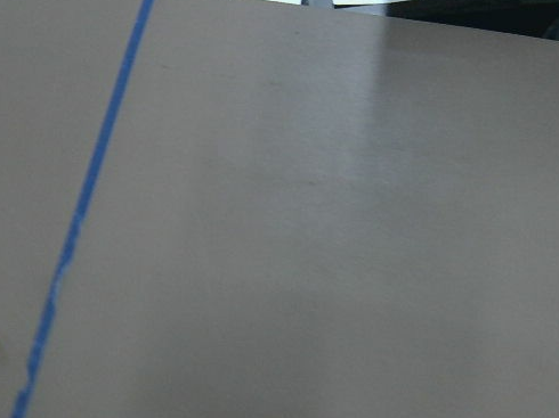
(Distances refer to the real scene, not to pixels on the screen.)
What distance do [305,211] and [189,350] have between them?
5.36 inches

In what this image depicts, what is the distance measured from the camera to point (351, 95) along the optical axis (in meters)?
0.439

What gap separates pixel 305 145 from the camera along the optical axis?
0.427m

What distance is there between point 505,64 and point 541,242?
0.490 feet

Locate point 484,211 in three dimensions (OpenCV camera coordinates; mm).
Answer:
(153, 2, 407)

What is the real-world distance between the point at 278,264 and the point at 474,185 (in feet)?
0.528

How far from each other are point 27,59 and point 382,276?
355mm

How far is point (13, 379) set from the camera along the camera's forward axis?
37.5cm

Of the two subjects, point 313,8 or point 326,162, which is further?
point 313,8

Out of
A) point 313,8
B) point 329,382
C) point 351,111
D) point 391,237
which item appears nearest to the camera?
point 329,382

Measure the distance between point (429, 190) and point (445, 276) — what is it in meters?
0.067

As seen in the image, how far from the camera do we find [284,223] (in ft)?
1.336

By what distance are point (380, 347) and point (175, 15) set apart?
12.95 inches

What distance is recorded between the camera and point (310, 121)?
17.05 inches

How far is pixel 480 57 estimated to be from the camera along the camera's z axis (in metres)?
0.447

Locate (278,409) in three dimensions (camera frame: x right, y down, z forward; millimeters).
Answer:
(0, 141, 366)

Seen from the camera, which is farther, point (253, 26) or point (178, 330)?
point (253, 26)

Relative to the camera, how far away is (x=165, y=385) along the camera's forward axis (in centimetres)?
37.2

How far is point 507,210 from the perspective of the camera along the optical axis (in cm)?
40.7

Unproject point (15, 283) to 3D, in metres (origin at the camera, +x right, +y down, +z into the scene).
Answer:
(-0.205, 0.058, 0.397)

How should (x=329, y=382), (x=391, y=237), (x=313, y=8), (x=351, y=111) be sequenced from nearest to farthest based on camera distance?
1. (x=329, y=382)
2. (x=391, y=237)
3. (x=351, y=111)
4. (x=313, y=8)

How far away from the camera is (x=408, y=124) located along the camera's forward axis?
430 mm

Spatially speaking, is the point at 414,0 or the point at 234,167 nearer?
the point at 234,167
